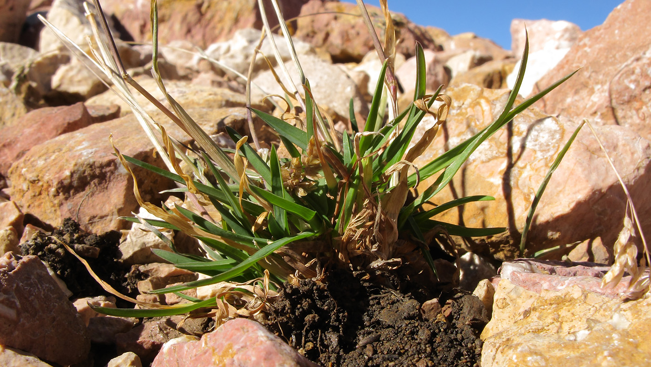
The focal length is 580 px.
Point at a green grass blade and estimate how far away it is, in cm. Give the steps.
Position in the image: (237, 267)
Edge pixels: (152, 293), (314, 233)
Size in the image = sqrt((314 - 152)**2 + (293 - 233)**2) = 173 px
Actual size ~ 6.4 cm
Distance = focal length * actual size / size in the image = 580 * 6.4 / 173 = 21.5 cm
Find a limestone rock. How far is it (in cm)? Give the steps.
Position in the image: (98, 172)
Edge pixels: (16, 201), (245, 113)
Size in the image = sqrt((245 - 16)**2 + (201 - 113)**2) = 245 px
Actual size ~ 14.2 cm
Distance = focal length * actual size / size in the image = 580 * 14.2 / 245 = 33.6 cm
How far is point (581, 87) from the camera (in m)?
0.43
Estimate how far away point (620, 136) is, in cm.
29.2
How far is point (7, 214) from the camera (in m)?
0.32
